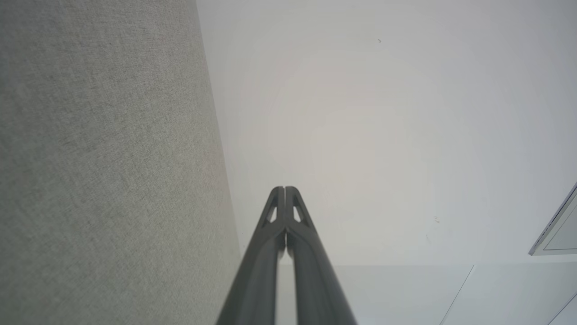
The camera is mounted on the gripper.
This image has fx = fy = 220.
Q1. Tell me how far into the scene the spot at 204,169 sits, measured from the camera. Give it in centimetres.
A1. 30.3 centimetres

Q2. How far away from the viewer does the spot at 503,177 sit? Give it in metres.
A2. 0.607 metres

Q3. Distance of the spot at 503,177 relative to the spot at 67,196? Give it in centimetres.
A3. 88.6 centimetres

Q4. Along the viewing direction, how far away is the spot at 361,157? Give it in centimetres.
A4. 61.8 centimetres

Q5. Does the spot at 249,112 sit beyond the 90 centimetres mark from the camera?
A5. no

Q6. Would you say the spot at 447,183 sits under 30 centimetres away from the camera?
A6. no

